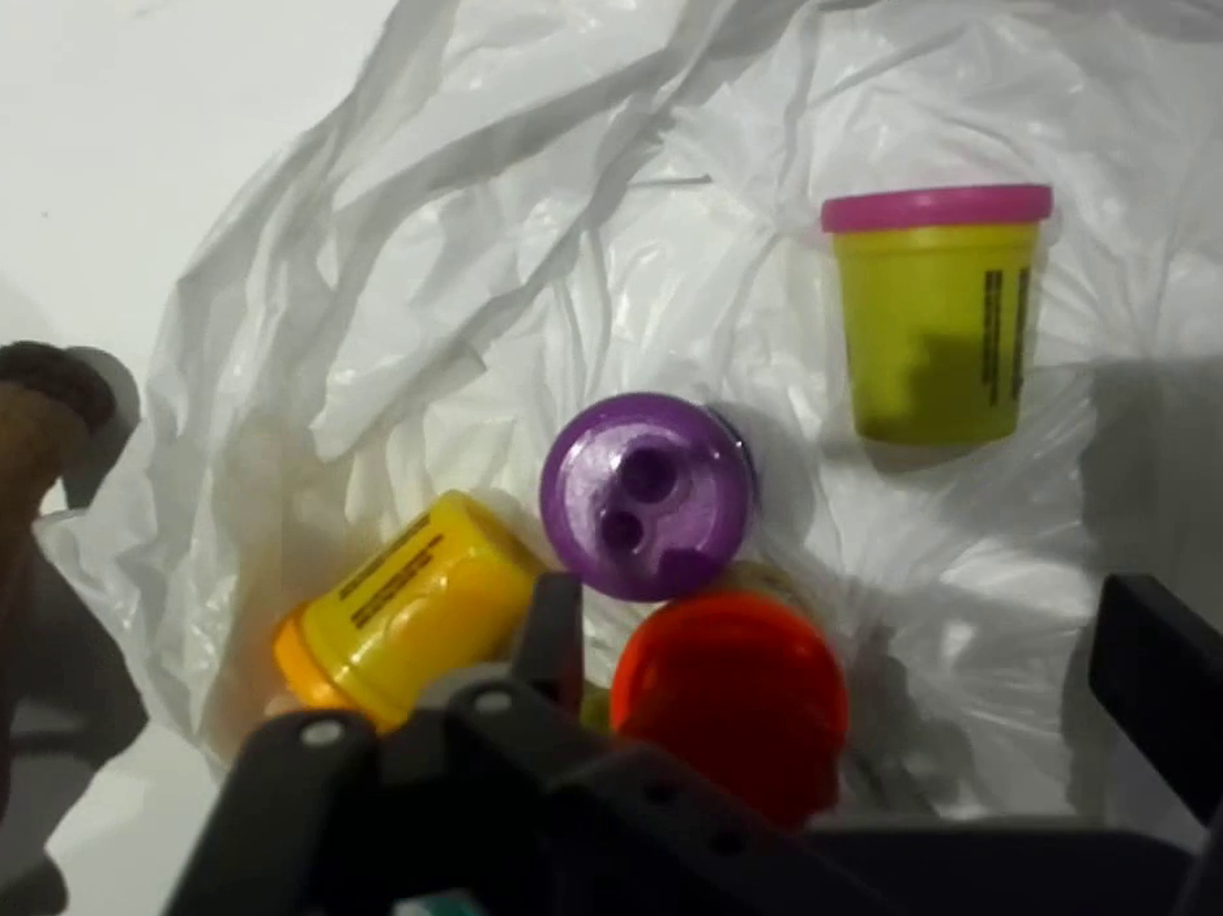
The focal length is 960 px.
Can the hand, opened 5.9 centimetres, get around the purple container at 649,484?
yes
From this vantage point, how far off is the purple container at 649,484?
7.8 inches
